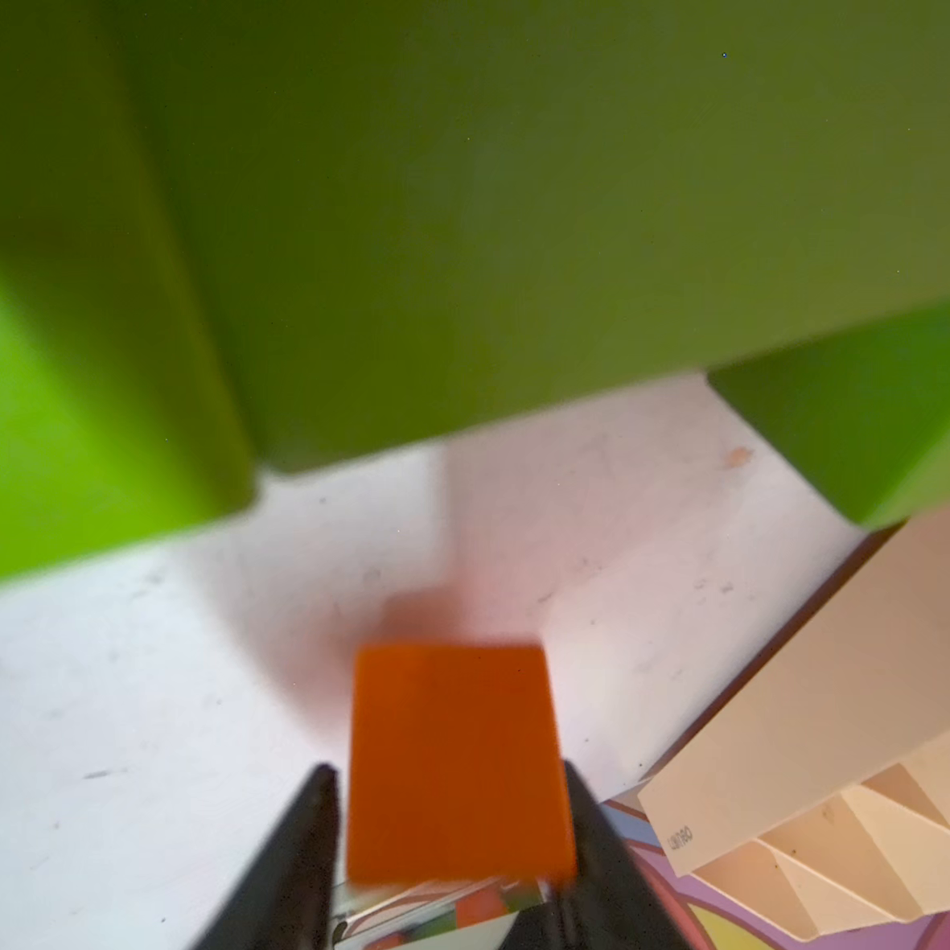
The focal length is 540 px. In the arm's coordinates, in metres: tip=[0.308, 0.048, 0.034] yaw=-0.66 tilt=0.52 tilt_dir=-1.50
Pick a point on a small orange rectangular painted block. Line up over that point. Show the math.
Small orange rectangular painted block: pixel (456, 734)
Going straight down, the gripper lands at: (409, 654)
Gap right in the picture ≈ 0.001 m
Gap up in the picture ≈ 0.021 m (as if seen from straight overhead; perspective puts the point's pixel below the landing spot)
Picture right, in the arm's axes = (cos(yaw), sin(yaw)) = (cos(-0.66), sin(-0.66)) = (0.790, -0.613)
Picture up, in the arm's axes = (-sin(yaw), cos(yaw)) = (0.613, 0.790)
Move = gap right × picture right + gap up × picture up = 0.001 × (0.790, -0.613) + 0.021 × (0.613, 0.790) = (0.014, 0.016) m
Target = tip + move = (0.308, 0.048) + (0.014, 0.016) = (0.322, 0.064) m
Distance to move = √(0.014² + 0.016²) = 0.021 m
Lined up before the move (within 0.02 m)? 0.021 ≥ 0.02, so no
